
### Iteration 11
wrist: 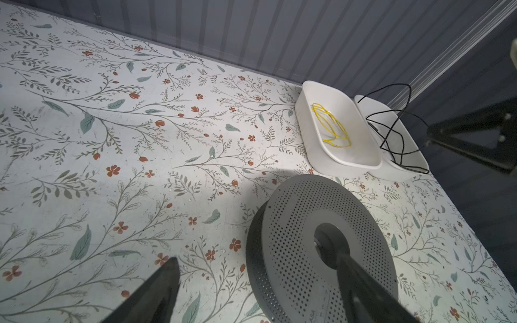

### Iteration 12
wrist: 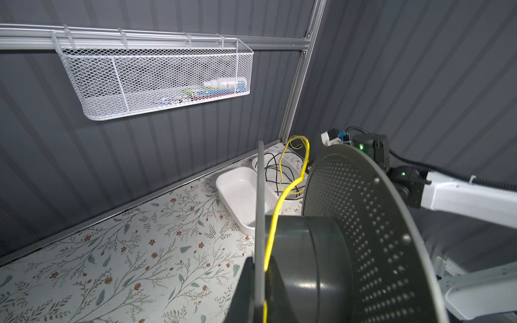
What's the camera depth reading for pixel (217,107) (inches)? Roughly 26.6 inches from the viewpoint.
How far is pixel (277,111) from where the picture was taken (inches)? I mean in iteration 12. Maybe 36.6 inches.
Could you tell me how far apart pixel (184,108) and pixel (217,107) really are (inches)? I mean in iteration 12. 4.8 inches or so.
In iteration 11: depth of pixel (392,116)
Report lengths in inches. Roughly 22.0 inches from the viewpoint.
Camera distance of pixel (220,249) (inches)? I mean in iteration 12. Looks like 21.9 inches.
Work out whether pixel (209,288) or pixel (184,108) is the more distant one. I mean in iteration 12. Pixel (184,108) is the farther one.
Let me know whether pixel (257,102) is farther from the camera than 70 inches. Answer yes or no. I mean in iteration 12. No
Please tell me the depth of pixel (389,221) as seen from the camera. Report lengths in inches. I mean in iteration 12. That's 3.4 inches.
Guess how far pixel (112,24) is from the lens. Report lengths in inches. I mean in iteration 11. Close to 17.2 inches.
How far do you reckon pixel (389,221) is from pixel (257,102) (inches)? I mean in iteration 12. Just about 29.9 inches.
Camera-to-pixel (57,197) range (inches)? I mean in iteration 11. About 8.6 inches.
